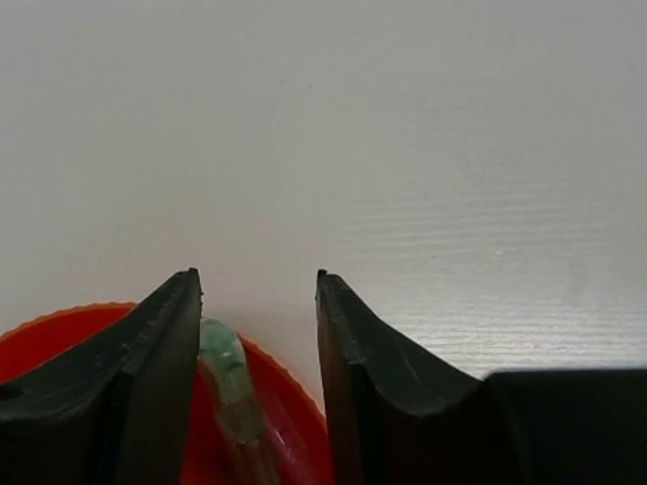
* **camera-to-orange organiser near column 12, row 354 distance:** 182 millimeters
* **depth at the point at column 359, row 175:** 278 millimeters
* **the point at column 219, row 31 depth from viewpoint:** 296 millimeters
